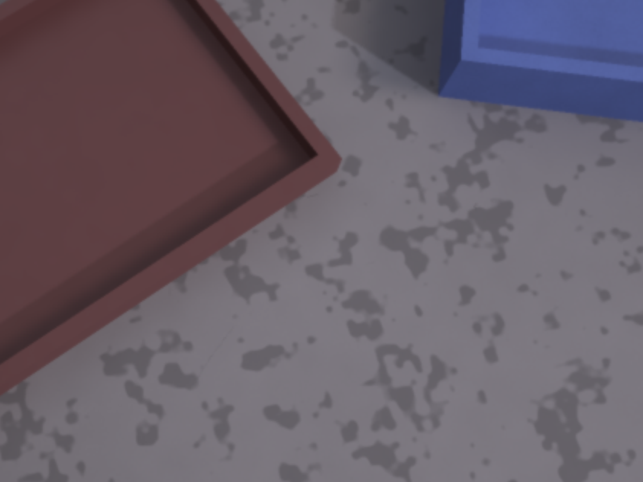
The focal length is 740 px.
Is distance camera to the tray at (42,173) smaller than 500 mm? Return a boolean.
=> true
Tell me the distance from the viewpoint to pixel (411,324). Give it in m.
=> 0.221
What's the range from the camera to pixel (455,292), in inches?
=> 8.9
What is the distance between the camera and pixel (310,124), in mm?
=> 223
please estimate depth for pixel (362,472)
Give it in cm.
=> 20.7
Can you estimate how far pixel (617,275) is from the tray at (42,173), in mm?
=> 172
